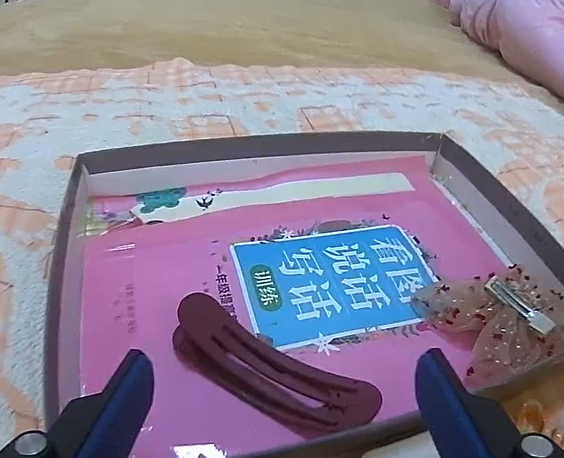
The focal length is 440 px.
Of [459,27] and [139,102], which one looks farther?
[459,27]

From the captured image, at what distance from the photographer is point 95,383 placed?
0.617 feet

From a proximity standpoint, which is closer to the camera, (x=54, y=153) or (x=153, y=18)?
(x=54, y=153)

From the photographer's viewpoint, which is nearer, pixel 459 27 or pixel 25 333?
pixel 25 333

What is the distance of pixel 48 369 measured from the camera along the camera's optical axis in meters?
0.154

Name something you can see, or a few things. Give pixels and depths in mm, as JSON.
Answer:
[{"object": "maroon hair clip", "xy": [274, 369], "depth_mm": 203}, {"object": "shallow grey tray", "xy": [531, 222], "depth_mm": 278}, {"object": "sheer sequinned bow clip", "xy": [494, 326], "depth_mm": 211}, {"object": "pink booklet", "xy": [167, 293], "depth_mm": 240}]

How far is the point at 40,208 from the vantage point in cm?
28.7

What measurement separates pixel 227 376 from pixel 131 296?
76mm

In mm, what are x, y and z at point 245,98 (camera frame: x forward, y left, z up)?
(454, 39, 140)

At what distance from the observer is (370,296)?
0.822 feet

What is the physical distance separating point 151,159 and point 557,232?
1.102 ft

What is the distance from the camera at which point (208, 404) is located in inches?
7.46

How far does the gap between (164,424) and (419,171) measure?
294 millimetres

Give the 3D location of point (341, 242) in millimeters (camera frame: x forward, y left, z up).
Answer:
(286, -39, -9)

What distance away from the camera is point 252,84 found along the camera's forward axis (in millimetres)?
486

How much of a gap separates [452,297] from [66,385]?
20.7 centimetres

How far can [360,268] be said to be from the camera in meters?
0.268

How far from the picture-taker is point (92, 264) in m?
0.250
